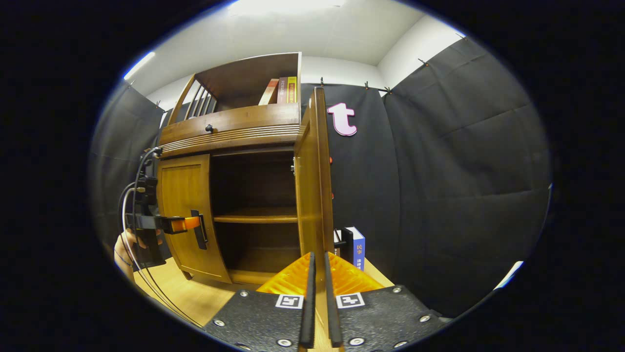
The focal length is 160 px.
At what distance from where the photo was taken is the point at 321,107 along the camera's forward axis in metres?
0.15

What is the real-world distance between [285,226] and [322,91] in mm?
813

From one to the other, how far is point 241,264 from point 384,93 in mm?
1789

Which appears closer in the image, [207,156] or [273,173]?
[207,156]

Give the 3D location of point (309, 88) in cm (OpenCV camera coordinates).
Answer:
(-3.7, -81.6, 104.6)

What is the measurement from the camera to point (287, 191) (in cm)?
82.5

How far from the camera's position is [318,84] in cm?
105.6

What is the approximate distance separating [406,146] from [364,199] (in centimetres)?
51.3

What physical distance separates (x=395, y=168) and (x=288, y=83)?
921 mm

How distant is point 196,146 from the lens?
40.9cm

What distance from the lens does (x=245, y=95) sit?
2.828 feet

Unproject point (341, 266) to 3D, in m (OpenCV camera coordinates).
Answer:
(0.022, 0.081, 0.110)

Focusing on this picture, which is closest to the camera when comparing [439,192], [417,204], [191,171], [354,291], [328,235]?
[354,291]

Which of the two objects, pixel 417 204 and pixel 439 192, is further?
pixel 417 204

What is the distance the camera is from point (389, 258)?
3.129ft

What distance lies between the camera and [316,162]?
151 millimetres

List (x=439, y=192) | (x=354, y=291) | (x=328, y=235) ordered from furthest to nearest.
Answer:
(x=439, y=192)
(x=328, y=235)
(x=354, y=291)

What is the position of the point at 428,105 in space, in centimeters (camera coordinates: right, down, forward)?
(73.1, -53.6, 68.4)

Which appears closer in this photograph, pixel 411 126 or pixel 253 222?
pixel 253 222

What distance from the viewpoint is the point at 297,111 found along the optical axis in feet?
1.49

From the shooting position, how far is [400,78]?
135.2cm

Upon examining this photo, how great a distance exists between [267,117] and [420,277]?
132.3 cm

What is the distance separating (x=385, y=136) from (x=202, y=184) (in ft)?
3.75
